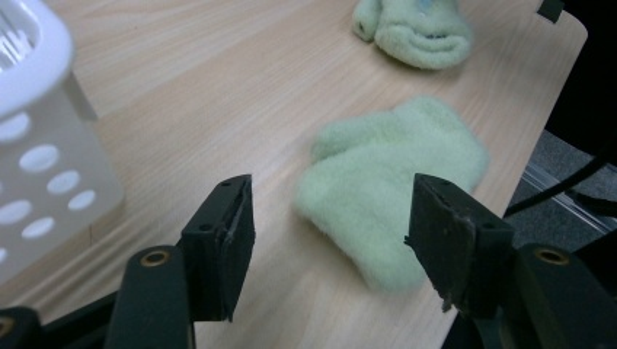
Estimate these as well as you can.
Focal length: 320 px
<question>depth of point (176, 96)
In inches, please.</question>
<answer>About 6.8 in.</answer>
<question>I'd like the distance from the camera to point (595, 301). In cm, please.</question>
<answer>About 5.5 cm.</answer>
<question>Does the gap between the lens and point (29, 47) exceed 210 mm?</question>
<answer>No.</answer>
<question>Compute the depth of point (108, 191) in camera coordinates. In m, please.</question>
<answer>About 0.122 m.</answer>
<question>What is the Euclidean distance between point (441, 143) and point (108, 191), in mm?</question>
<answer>About 174 mm.</answer>
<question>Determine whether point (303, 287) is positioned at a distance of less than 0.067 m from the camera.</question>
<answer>No.</answer>
